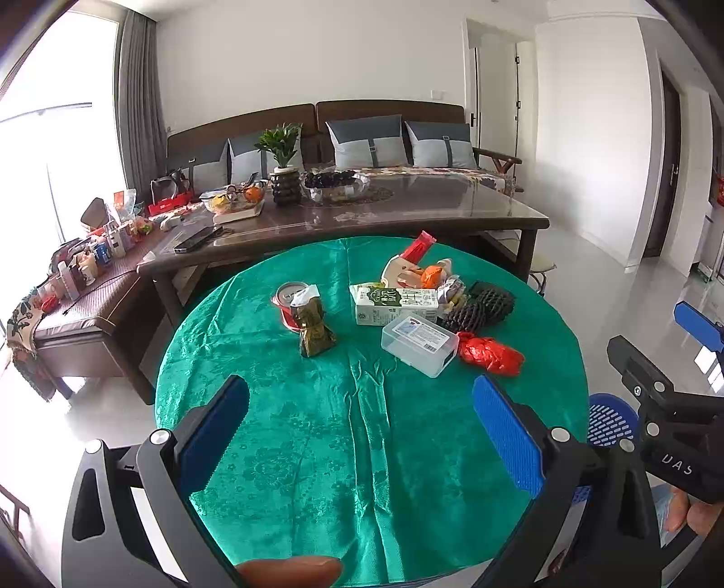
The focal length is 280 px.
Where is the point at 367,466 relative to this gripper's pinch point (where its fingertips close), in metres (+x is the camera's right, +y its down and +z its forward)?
(0.005, 0.121, 0.102)

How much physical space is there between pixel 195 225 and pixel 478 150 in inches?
85.53

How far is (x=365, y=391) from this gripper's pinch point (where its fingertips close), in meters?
0.193

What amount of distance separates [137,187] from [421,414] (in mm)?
2374

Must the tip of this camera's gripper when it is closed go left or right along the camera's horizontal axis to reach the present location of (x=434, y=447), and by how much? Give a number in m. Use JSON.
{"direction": "right", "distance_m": 0.074}

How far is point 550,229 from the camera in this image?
2.012m

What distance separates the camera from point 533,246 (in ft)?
2.731

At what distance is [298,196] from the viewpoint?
35.59 inches

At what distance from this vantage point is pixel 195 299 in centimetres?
86.1

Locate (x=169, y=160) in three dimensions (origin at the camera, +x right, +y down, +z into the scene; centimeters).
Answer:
(-157.8, -117.2, 165.2)

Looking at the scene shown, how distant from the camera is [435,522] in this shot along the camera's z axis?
0.180 m

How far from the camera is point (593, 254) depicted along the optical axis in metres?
1.655

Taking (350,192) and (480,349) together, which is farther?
(350,192)

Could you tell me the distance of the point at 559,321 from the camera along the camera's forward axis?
15.53 inches

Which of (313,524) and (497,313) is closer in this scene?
(313,524)

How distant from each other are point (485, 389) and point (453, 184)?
1.196m

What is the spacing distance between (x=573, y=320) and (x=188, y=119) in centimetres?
299.9

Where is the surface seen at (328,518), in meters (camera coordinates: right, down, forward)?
(-0.030, 0.191, 0.190)

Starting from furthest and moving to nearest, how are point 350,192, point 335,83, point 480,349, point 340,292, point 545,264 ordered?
point 335,83 → point 545,264 → point 350,192 → point 340,292 → point 480,349

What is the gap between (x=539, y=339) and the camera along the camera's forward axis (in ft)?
1.196

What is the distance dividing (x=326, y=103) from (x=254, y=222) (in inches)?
64.44

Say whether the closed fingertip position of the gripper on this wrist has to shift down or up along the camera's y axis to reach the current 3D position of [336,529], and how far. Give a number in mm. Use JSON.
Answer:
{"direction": "down", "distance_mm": 162}

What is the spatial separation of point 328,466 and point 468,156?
2362mm

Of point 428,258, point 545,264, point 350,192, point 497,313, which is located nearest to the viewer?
point 497,313

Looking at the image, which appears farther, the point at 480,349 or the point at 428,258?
the point at 428,258

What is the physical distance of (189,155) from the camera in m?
1.645

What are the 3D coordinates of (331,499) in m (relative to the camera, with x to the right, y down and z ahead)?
(-0.028, 0.179, 0.206)
